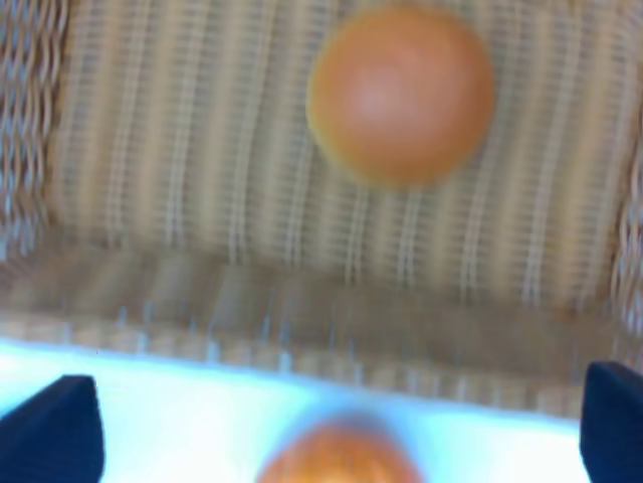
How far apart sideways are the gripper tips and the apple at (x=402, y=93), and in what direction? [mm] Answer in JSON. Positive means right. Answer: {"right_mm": 24}
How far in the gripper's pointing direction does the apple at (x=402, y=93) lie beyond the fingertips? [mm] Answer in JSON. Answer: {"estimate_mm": 112}
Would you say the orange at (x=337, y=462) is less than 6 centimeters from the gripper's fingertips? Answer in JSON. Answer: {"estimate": false}
